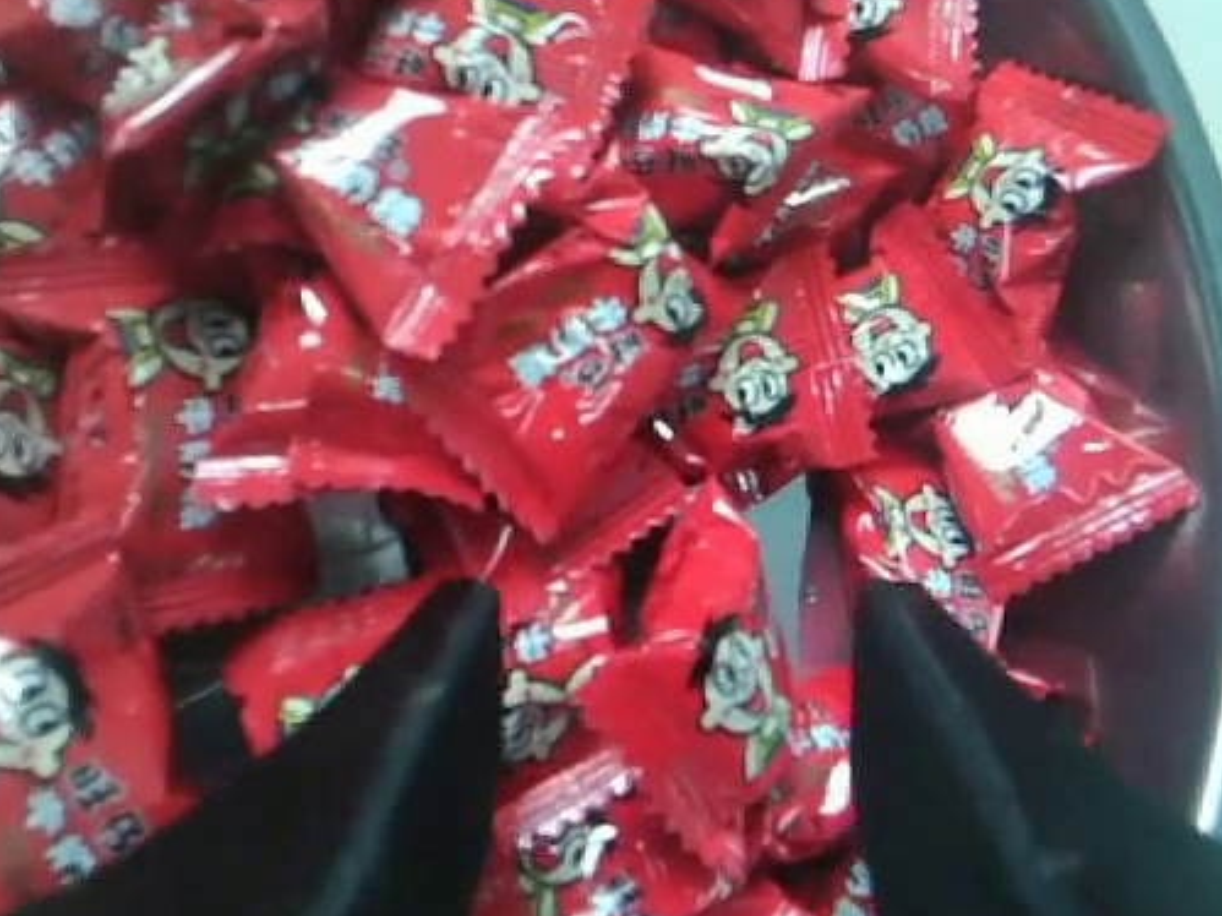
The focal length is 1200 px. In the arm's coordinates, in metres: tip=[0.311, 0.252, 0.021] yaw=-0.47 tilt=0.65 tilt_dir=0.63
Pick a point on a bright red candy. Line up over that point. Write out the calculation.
Bright red candy: pixel (1049, 138)
Spot straight below the gripper: (640, 654)
Offset right in the picture ≈ 0.055 m
Offset up in the picture ≈ 0.067 m
Picture right, in the arm's axes = (cos(yaw), sin(yaw)) = (cos(-0.47), sin(-0.47)) = (0.892, -0.453)
Picture up, in the arm's axes = (-sin(yaw), cos(yaw)) = (0.453, 0.892)
Move = offset right * picture right + offset up * picture up = 0.055 * (0.892, -0.453) + 0.067 * (0.453, 0.892) = (0.079, 0.035) m
Goal = tip + move = (0.311, 0.252) + (0.079, 0.035) = (0.390, 0.287) m
Distance to move = sqrt(0.079^2 + 0.035^2) = 0.086 m
Already lined up (within 0.02 m)? 0.086 >= 0.02, so no
